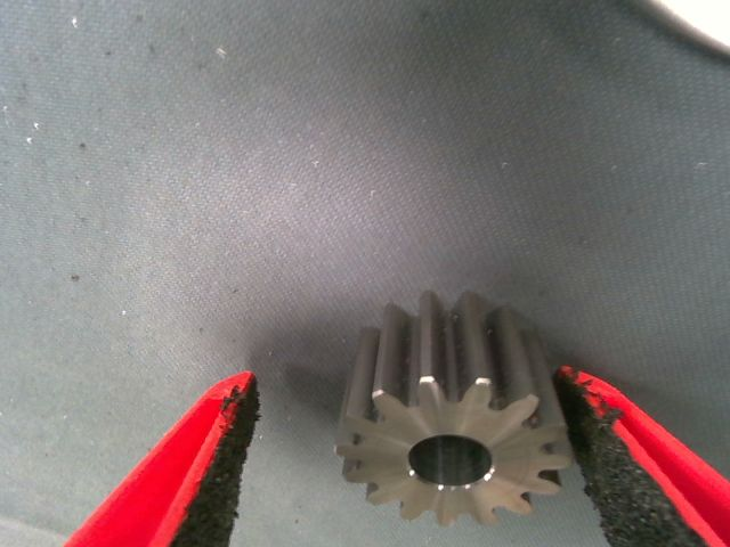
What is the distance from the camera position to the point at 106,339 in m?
0.103

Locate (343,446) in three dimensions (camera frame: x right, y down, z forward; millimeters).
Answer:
(-5, 32, 77)

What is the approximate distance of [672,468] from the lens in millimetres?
67

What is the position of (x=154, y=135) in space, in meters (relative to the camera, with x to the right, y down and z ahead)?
(-0.039, -0.023, 0.077)

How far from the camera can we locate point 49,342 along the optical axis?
10.6 centimetres

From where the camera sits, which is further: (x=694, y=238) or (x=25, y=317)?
(x=25, y=317)

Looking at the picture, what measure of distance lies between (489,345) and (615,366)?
3.2 cm

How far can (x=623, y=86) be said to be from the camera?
66 mm

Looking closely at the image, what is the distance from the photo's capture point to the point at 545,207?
7.6 cm

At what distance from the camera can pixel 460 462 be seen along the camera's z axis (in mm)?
84

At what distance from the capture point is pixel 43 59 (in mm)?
73

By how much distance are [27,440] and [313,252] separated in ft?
0.370

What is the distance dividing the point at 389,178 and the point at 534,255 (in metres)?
0.031

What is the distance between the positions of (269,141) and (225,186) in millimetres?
13

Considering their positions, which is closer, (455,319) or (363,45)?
(363,45)

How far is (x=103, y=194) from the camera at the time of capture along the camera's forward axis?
0.084 meters

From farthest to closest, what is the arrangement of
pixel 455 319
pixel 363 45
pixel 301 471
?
1. pixel 301 471
2. pixel 455 319
3. pixel 363 45

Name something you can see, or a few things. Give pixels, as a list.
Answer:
- smaller gear (449,440)
